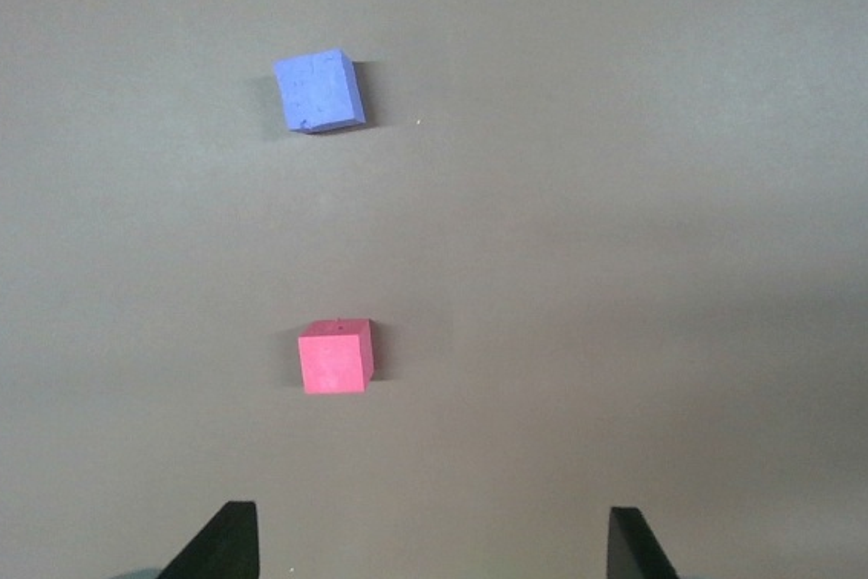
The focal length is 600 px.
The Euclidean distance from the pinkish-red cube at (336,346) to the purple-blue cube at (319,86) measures 23.9 centimetres.
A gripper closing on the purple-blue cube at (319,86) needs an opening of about 6.6 centimetres.
